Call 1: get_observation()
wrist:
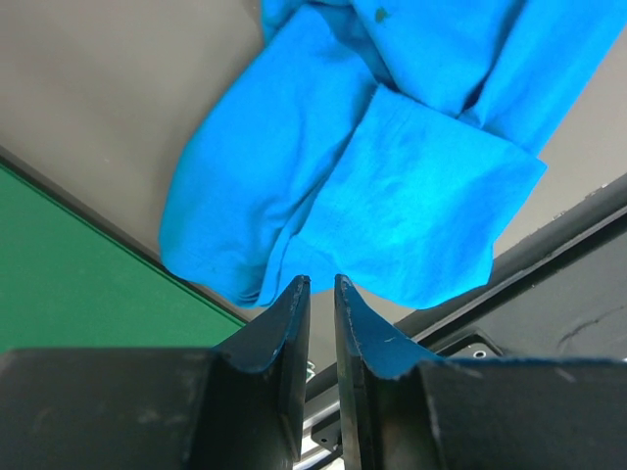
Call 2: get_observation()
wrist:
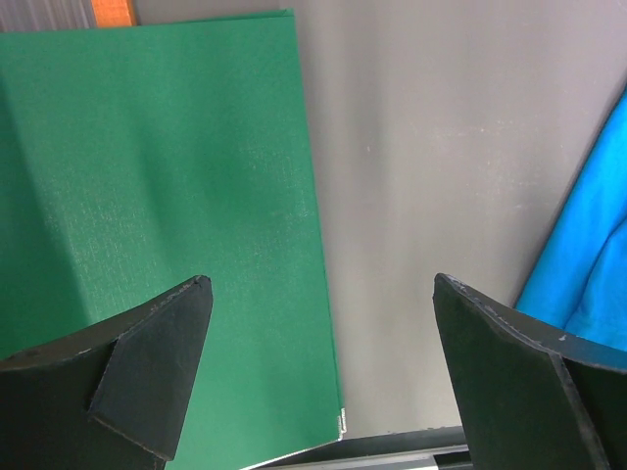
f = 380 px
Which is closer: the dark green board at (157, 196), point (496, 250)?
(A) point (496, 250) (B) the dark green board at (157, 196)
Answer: B
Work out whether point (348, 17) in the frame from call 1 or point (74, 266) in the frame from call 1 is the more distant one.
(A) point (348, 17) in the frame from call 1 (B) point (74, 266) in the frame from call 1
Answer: B
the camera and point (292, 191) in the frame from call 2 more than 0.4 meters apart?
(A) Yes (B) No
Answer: B
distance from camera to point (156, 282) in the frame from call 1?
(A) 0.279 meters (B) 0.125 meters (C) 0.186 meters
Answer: A
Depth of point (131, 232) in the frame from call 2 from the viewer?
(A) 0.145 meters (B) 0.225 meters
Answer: B
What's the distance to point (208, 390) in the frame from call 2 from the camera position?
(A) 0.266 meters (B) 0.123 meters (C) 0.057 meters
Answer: A
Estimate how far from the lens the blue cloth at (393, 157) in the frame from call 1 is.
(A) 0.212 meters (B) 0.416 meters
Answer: A
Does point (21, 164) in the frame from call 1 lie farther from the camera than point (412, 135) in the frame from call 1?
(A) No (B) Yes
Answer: B
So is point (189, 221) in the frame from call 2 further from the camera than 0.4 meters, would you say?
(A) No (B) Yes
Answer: A
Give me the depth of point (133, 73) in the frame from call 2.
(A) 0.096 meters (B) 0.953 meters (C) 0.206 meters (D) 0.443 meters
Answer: C
